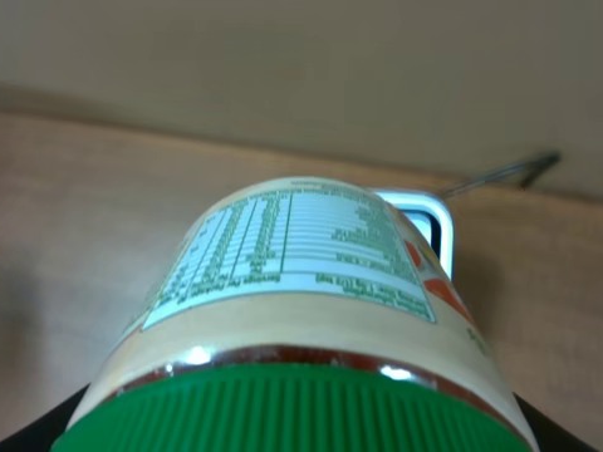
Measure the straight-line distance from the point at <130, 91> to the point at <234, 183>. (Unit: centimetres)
Around 15 centimetres, point to point.
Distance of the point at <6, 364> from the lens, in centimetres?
37 centimetres, roughly.
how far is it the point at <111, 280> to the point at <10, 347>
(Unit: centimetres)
About 11 centimetres apart.
